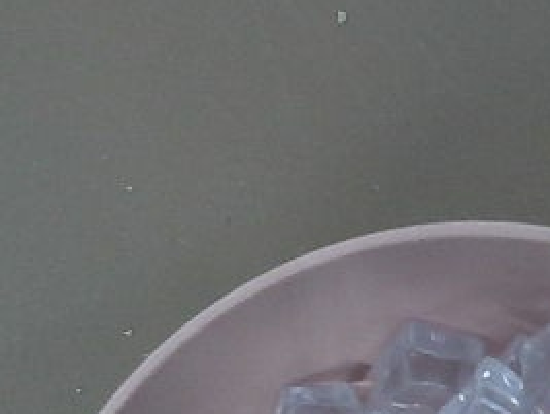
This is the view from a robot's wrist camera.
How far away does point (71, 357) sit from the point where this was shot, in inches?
13.0 inches, roughly.
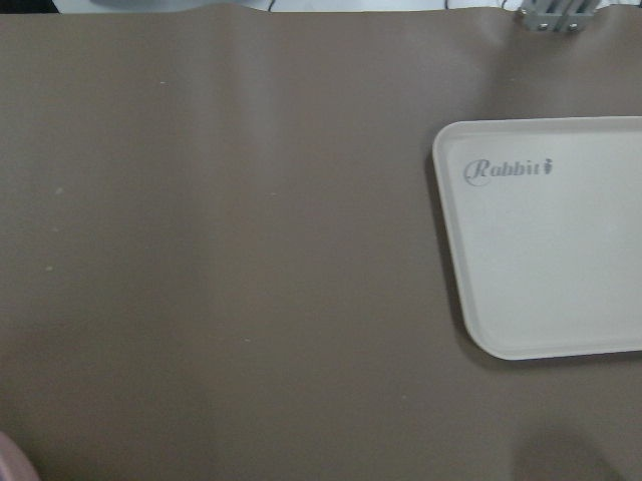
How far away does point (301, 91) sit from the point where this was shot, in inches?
18.1 inches, roughly.
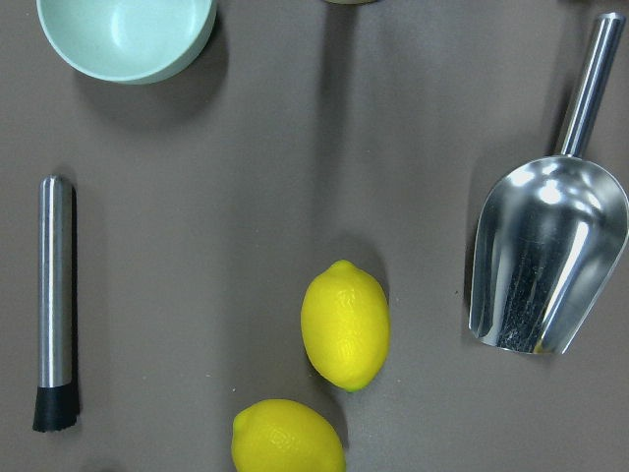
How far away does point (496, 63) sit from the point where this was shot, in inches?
13.8 inches, roughly.
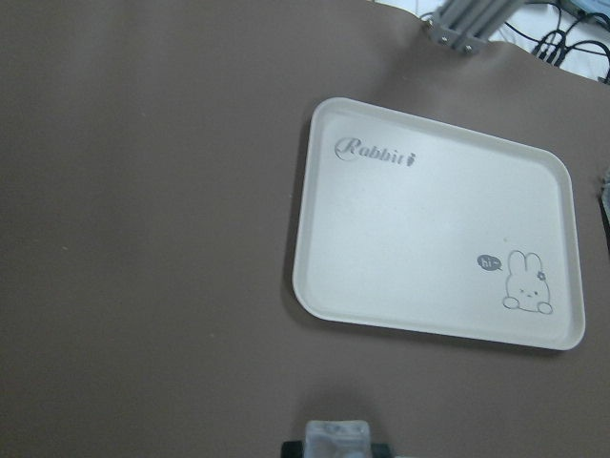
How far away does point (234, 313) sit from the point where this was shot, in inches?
14.2 inches, roughly.
